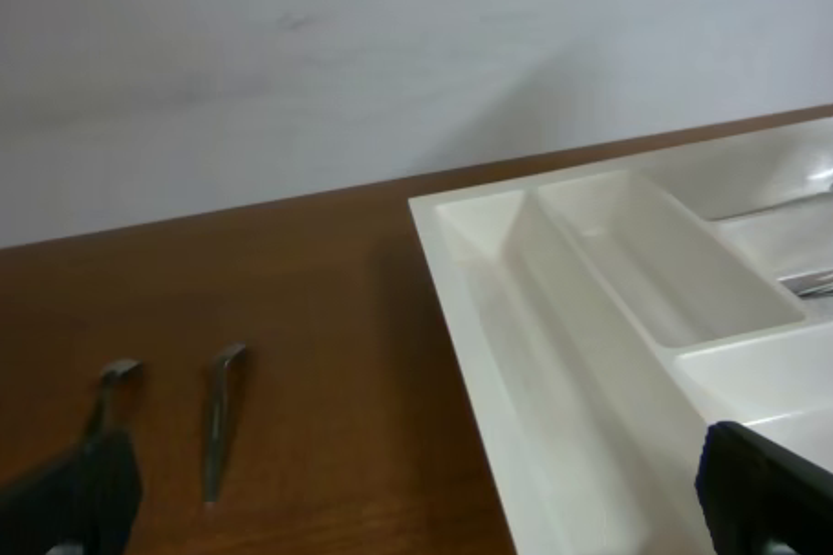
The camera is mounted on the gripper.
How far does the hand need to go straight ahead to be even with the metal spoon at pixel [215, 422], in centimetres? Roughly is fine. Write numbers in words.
Nineteen centimetres

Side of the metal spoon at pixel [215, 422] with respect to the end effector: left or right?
Left

